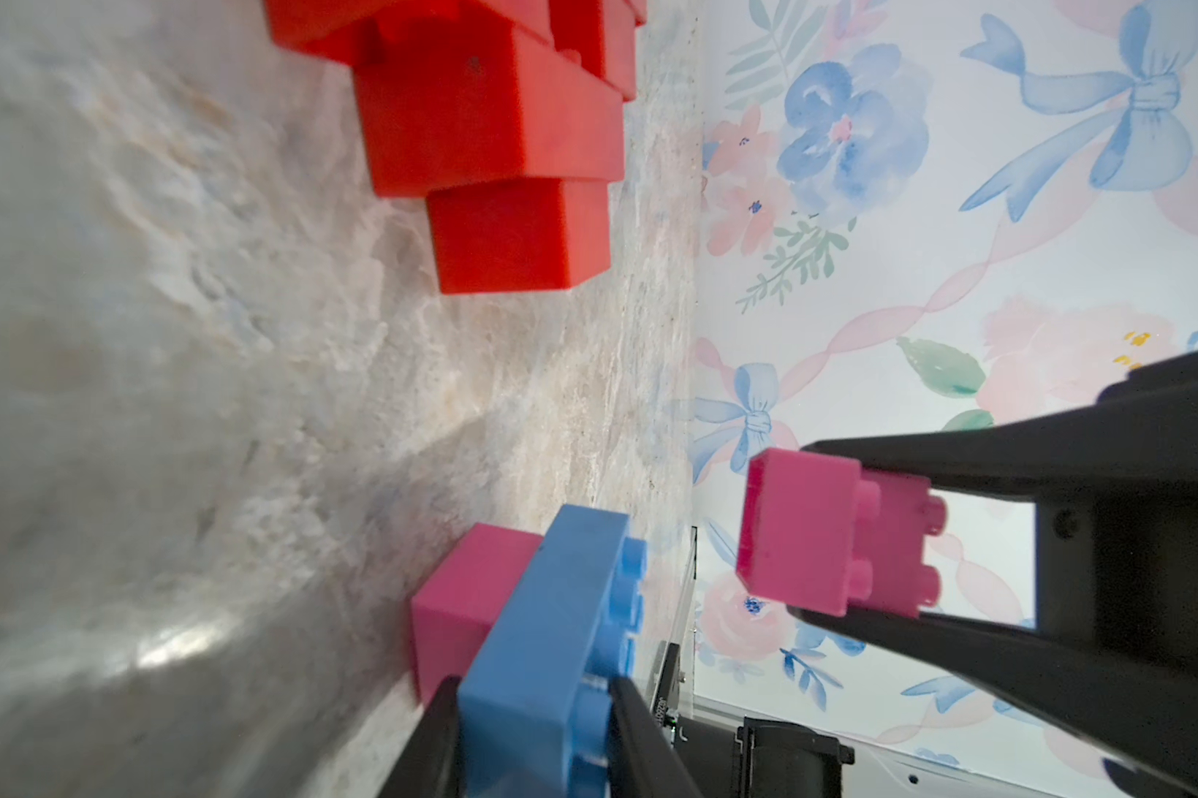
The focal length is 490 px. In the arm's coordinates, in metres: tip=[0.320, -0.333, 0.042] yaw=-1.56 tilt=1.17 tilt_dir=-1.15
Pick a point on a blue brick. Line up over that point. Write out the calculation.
Blue brick: pixel (546, 654)
Spot straight below the gripper: (430, 662)
Error right in the picture ≈ -0.008 m (as if seen from straight overhead; perspective puts the point's pixel right of the landing spot)
Error up in the picture ≈ 0.013 m
Picture right, in the arm's axes = (cos(yaw), sin(yaw)) = (cos(-1.56), sin(-1.56)) = (0.011, -1.000)
Picture up, in the arm's axes = (-sin(yaw), cos(yaw)) = (1.000, 0.011)
Move = error right * picture right + error up * picture up = -0.008 * (0.011, -1.000) + 0.013 * (1.000, 0.011) = (0.013, 0.008) m
Target = tip + move = (0.320, -0.333) + (0.013, 0.008) = (0.333, -0.325) m
Length of the move = sqrt(0.013^2 + 0.008^2) = 0.015 m
Lined up before moving (within 0.02 m)? 0.015 < 0.02, so yes
